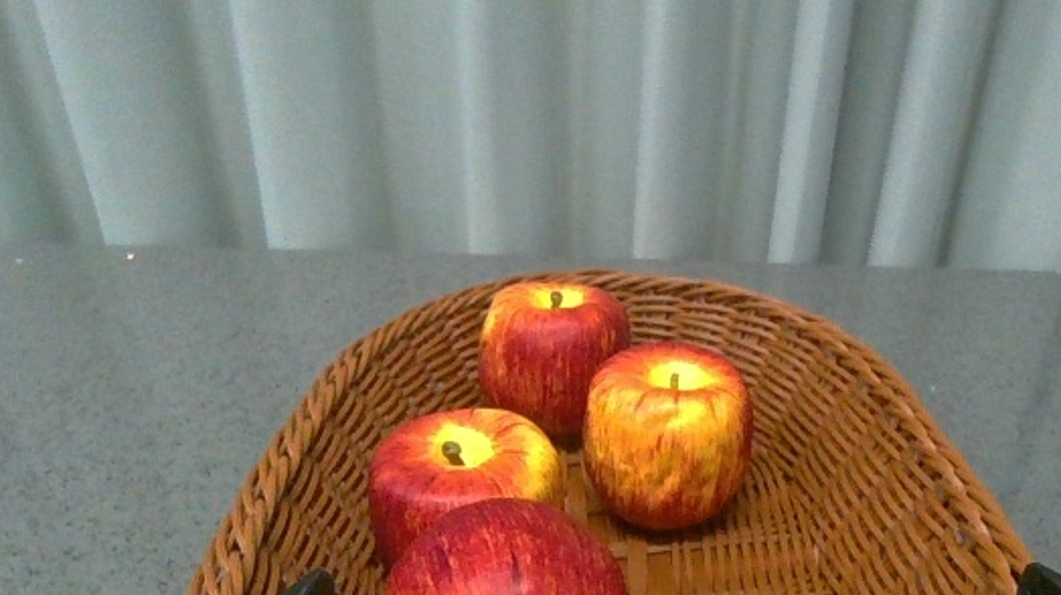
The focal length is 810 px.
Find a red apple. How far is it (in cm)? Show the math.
Location: (450, 458)
Edge pixels: (369, 504), (550, 439)
Apparent span = sqrt((550 - 369)**2 + (504 - 439)**2) = 192 px
True span ~ 6.5 cm
Distance = focal length * true span / apparent span = 810 * 6.5 / 192 = 27.4 cm
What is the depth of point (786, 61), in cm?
59.3
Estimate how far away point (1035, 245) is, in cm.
64.1
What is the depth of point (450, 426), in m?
0.284
